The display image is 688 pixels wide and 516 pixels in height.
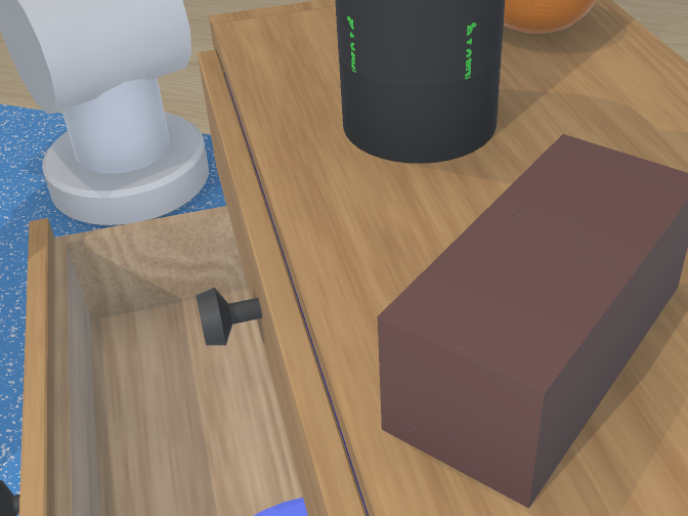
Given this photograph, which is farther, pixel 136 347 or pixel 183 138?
pixel 183 138

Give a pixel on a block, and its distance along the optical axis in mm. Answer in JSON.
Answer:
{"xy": [534, 313], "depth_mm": 256}

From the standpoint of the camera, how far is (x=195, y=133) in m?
0.781

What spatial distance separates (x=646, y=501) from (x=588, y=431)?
30mm

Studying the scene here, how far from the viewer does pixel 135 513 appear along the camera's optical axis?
50.2 centimetres

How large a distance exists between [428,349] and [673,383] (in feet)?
0.330

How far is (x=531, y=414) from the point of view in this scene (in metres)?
0.240

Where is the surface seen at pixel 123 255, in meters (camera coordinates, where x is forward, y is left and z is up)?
(0.607, 0.149, 0.002)

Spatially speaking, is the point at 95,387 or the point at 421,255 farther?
the point at 95,387

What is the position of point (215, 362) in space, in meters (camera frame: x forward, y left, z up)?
(0.590, 0.084, -0.069)

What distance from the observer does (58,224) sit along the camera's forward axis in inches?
29.39

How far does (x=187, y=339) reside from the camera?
1.996 ft

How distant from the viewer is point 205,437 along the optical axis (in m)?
0.541

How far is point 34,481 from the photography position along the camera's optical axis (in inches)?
16.59

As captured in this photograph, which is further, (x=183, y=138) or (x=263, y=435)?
(x=183, y=138)

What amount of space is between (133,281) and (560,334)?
426mm

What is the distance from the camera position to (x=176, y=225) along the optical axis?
60.2cm

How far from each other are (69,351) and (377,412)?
0.272 metres
